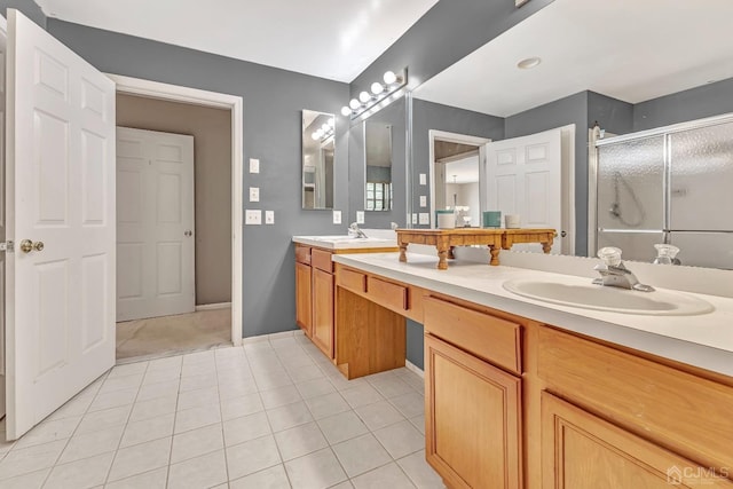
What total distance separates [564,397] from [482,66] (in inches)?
60.1

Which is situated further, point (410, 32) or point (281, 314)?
point (281, 314)

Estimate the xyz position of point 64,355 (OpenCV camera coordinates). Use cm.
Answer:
(-164, 60, 176)

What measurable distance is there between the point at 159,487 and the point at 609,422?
1454 mm

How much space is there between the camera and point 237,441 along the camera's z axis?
4.72 feet

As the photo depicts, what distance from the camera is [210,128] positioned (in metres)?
3.75

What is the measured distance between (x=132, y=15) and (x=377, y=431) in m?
2.84

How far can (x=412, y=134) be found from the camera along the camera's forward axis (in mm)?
2150

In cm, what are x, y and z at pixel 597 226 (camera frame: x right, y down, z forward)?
(82, -6, 115)

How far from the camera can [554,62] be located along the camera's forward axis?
4.21ft

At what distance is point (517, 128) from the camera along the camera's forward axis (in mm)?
1444

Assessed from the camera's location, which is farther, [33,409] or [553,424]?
[33,409]

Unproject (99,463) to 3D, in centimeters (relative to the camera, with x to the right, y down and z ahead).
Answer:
(-108, 88, 131)

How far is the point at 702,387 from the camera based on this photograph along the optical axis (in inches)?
20.0

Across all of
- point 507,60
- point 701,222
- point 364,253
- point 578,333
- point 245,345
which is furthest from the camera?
point 245,345

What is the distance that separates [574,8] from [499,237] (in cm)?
87

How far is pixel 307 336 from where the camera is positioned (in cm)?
268

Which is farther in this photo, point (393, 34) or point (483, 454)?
point (393, 34)

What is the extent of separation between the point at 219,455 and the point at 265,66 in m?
2.73

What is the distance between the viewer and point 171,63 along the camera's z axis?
2.41 m

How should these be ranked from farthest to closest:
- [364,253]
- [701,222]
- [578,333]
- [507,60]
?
1. [364,253]
2. [507,60]
3. [701,222]
4. [578,333]

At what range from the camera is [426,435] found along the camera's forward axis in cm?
120

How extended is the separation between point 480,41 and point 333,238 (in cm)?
164
